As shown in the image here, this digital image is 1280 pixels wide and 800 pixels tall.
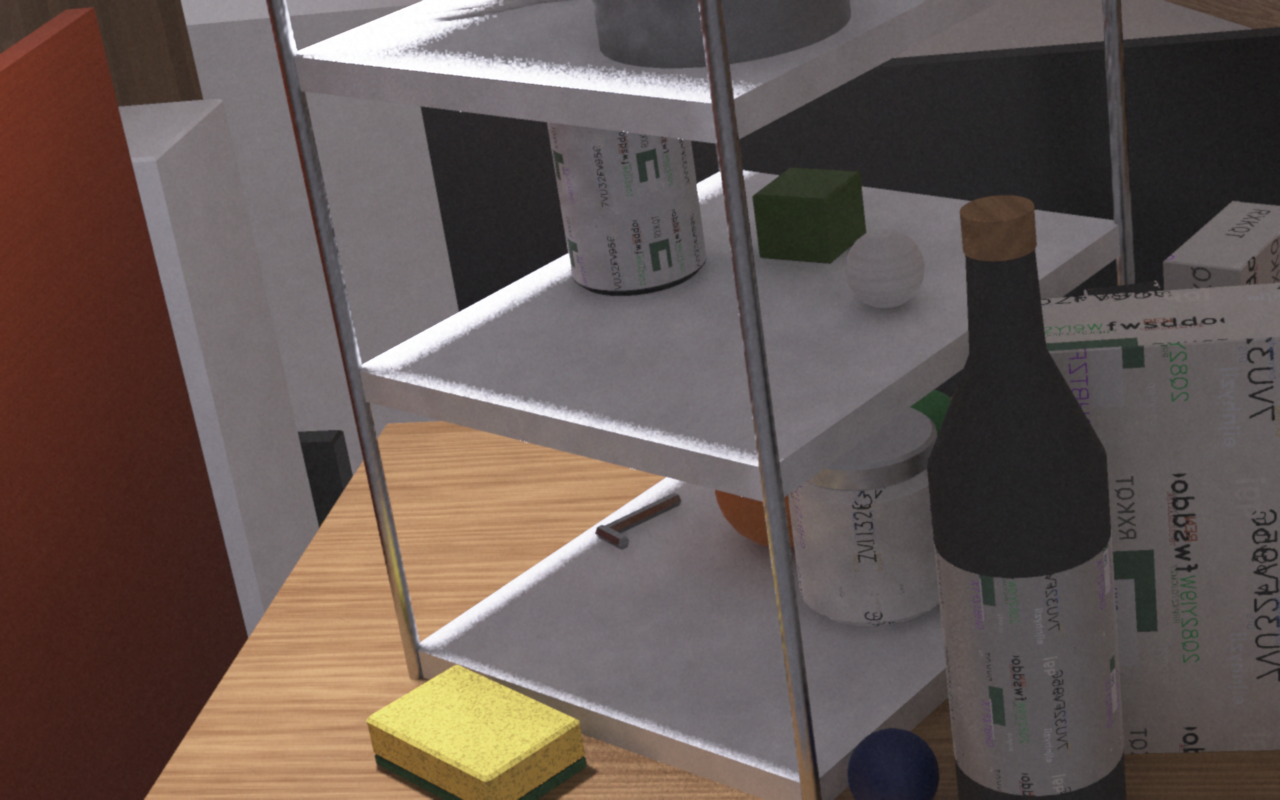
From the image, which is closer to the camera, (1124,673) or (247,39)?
(1124,673)

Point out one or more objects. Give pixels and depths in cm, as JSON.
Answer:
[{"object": "hex key", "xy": [634, 520], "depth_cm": 130.8}, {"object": "sponge", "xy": [476, 740], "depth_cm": 110.4}]

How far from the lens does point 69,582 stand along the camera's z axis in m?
1.388

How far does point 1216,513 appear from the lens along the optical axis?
1.004m

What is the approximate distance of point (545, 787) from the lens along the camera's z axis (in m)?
1.101

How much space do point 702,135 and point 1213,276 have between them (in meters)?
0.355

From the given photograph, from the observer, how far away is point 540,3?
1.104 metres

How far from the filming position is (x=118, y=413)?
146.5 cm

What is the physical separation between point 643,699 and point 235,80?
450.9cm

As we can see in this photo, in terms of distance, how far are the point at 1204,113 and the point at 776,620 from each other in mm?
593

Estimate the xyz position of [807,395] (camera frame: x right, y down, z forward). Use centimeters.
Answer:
(7.8, -0.2, 104.4)

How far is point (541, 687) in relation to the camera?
3.813 feet

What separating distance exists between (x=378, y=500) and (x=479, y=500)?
0.783 ft

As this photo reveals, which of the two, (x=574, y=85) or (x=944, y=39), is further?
(x=944, y=39)

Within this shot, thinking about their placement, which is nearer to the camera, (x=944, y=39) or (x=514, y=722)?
(x=514, y=722)

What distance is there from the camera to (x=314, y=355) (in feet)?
12.293

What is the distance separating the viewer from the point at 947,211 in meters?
1.237

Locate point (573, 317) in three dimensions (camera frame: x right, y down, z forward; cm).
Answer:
(-3.5, -4.3, 117.2)
